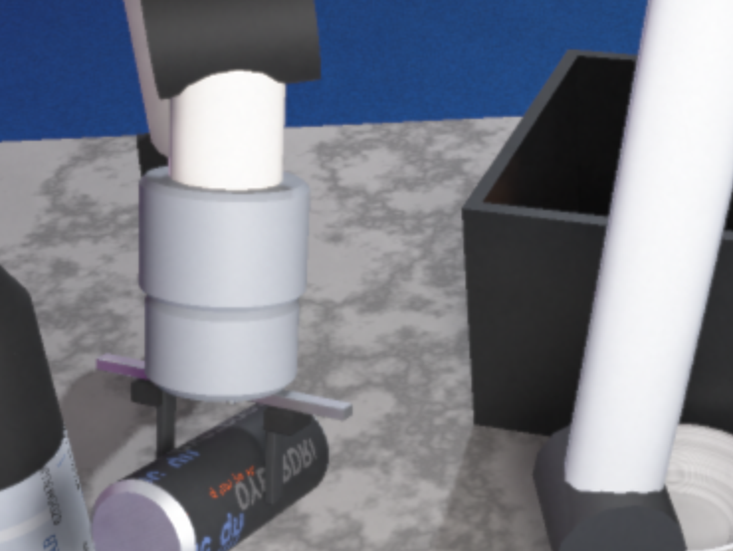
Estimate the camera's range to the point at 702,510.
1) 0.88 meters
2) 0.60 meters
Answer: 1
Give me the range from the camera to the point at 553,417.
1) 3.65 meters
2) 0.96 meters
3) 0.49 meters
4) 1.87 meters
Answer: 2
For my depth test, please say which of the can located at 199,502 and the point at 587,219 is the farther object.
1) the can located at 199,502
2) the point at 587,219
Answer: 2
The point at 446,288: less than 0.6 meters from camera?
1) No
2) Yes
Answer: 1
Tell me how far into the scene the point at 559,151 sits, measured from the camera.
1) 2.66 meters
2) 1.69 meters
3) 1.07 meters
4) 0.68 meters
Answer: 3
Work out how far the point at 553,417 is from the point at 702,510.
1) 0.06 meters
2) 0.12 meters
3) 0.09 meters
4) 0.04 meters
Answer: 2
